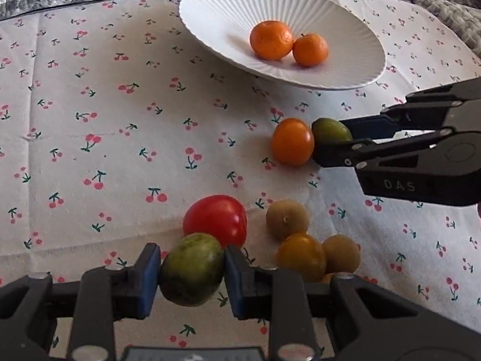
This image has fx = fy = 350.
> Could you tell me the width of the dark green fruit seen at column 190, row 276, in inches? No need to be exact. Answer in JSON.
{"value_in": 1}
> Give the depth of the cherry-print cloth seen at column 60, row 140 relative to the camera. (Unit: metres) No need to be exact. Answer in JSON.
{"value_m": 0.25}
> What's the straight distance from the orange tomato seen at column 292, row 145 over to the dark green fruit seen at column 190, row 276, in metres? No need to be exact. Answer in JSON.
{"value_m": 0.15}
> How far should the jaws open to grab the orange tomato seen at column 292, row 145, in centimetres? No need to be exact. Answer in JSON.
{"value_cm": 3}
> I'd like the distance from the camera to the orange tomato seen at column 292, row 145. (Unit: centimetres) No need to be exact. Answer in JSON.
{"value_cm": 25}
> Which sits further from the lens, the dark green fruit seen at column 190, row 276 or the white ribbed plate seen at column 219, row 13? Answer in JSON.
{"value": "white ribbed plate"}
